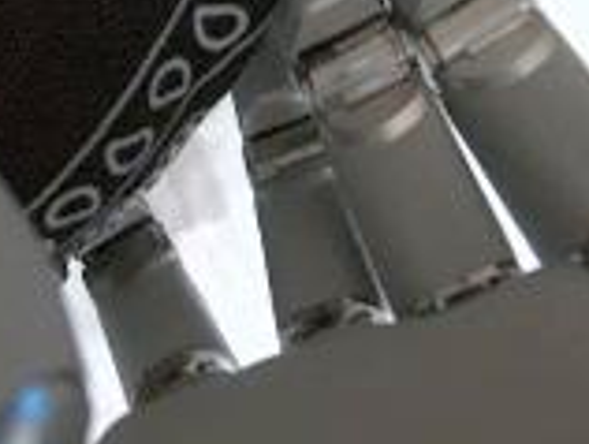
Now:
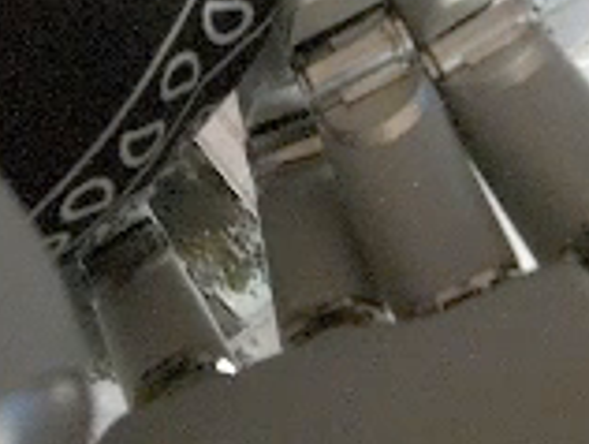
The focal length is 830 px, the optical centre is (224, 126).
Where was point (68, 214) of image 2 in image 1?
on the gripper
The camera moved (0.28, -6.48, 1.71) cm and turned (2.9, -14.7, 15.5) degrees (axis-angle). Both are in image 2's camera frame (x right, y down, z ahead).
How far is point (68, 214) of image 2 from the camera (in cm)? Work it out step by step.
Match in image 1: it moves with the camera, so can't triangulate
Depth by eye ~ 9.7 cm
